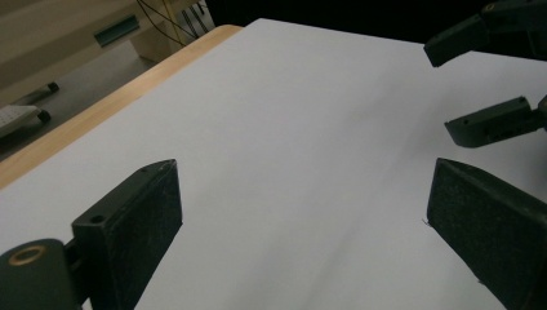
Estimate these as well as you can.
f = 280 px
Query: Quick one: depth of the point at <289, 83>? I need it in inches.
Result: 13.9 in
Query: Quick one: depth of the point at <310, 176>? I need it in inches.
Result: 9.9 in
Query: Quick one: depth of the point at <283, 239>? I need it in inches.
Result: 8.5 in
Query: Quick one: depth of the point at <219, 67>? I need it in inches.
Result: 16.1 in
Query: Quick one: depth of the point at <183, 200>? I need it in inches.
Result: 10.1 in
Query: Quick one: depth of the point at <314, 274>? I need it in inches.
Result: 7.7 in
